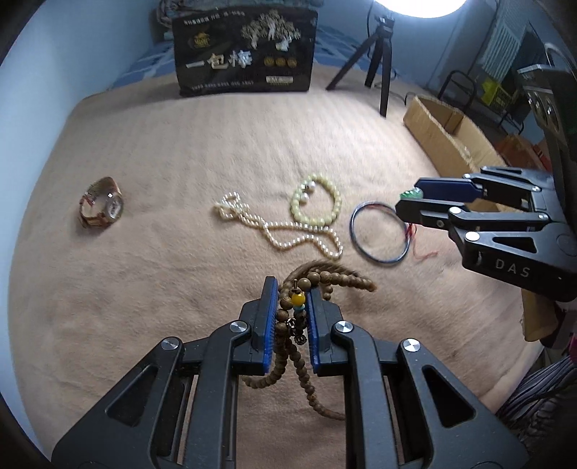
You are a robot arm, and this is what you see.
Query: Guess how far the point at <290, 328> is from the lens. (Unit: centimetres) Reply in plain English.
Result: The range from the camera to the point at <290, 328> is 10.3 centimetres.
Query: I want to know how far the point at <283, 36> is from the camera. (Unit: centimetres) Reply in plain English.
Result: The depth of the point at <283, 36> is 26.6 centimetres.
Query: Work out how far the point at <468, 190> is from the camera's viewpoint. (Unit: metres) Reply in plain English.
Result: The camera is separated from the point at <468, 190> by 0.128 metres.
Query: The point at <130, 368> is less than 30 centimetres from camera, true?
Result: yep
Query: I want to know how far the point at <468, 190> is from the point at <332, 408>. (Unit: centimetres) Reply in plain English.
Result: In the real scene, the point at <468, 190> and the point at <332, 408> are separated by 20.2 centimetres, point to point.
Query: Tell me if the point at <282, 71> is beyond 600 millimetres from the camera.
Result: nope
